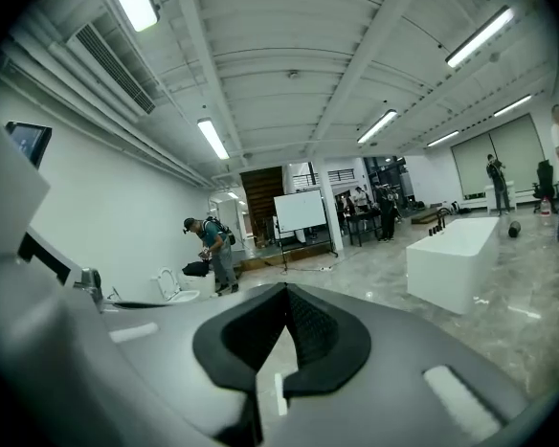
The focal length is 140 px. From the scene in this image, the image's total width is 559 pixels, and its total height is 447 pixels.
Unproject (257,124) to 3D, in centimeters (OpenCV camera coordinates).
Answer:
(-41.9, -173.6, 221.9)

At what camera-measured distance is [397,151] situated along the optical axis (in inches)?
149.44

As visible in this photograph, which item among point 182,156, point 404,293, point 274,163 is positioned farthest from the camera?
point 274,163

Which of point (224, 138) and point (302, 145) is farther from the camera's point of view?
point (302, 145)

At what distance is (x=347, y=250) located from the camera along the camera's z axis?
3.462 meters

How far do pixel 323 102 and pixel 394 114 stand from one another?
1295 millimetres

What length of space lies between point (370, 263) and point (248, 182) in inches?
153.57

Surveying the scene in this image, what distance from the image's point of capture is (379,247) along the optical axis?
297.5 cm

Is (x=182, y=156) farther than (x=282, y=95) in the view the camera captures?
Yes

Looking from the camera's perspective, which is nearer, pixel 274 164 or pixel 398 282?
pixel 398 282

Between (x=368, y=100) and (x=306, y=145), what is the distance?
1.796 metres

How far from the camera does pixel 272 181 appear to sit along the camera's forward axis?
4.502 m

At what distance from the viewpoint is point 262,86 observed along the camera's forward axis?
1.408 metres

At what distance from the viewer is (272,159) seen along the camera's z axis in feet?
12.038

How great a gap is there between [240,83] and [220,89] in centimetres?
28.7

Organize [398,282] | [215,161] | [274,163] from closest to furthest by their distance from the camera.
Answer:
[398,282] < [215,161] < [274,163]

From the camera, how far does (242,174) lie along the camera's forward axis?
13.460 feet

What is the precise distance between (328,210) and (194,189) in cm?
367.7

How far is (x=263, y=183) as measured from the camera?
447.8 centimetres

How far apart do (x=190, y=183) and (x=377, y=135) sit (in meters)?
5.057

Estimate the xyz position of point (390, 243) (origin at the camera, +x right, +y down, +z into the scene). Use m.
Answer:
(2.702, 0.542, 3.003)

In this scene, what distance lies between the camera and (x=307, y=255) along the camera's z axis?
12.044 feet

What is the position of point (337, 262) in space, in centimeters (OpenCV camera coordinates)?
(119.0, 82.9, 283.0)
